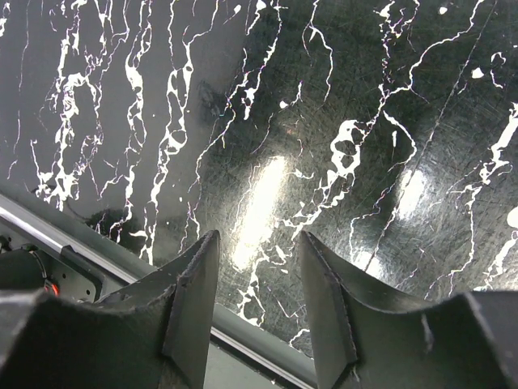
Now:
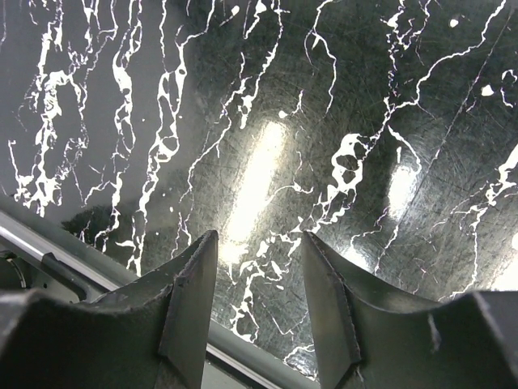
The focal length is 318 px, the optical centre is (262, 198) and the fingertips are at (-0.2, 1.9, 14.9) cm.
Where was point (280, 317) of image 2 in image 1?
[285, 300]
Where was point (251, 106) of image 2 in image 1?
[253, 98]
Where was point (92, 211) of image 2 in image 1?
[107, 203]
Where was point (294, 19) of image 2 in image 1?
[292, 14]
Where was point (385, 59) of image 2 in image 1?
[379, 48]
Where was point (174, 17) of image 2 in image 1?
[181, 18]
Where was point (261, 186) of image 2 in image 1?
[265, 174]
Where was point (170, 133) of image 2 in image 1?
[178, 126]
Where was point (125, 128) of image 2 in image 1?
[137, 124]
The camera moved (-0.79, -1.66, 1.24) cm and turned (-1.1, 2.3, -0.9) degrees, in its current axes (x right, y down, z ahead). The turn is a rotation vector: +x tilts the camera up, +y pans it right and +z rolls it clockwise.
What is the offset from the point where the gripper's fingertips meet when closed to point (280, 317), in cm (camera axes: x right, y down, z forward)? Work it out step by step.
Same point in image 1: (285, 300)
Lens distortion: small
With the camera's turn undone = (285, 300) rotated by (1.1, -2.3, 0.9) degrees = (271, 293)
Disparity in y = 293 - 317 = -24 px
Pixels from centre = 293 - 198 = 95 px
Depth = (focal length * move down - pixels from centre * move ahead) / disparity = (318 * (-1.66) - 95 * 1.24) / (-24) = (-527.88 - 117.8) / (-24) = -645.68 / (-24) = 26.9 cm
Right of the camera = (x - centre x) * depth / focal length = (280 - 262) * 26.9 / 318 = 1.5 cm
Down from the camera = (y - centre y) * depth / focal length = (317 - 198) * 26.9 / 318 = 10.1 cm
Offset = (right, down, depth) - fingertips = (1.5, 10.1, 26.9) - (-0.2, 1.9, 14.9) = (1.7, 8.2, 12.0) cm
Is that point where the fingertips would close? no
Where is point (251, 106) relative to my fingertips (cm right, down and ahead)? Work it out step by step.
Same point in image 1: (253, 98)
Lens distortion: small
With the camera's turn undone = (253, 98) rotated by (1.1, -2.3, 0.9) degrees = (242, 91)
Disparity in y = 91 - 106 = -15 px
Pixels from centre = 91 - 198 = -107 px
Depth = (focal length * move down - pixels from centre * move ahead) / disparity = (318 * (-1.66) - (-107) * 1.24) / (-15) = (-527.88 - (-132.68)) / (-15) = -395.2 / (-15) = 26.3 cm
Right of the camera = (x - centre x) * depth / focal length = (251 - 262) * 26.3 / 318 = -0.9 cm
Down from the camera = (y - centre y) * depth / focal length = (106 - 198) * 26.3 / 318 = -7.6 cm
Offset = (right, down, depth) - fingertips = (-0.9, -7.6, 26.3) - (-0.2, 1.9, 14.9) = (-0.7, -9.5, 11.4) cm
Is that point where the fingertips would close? no
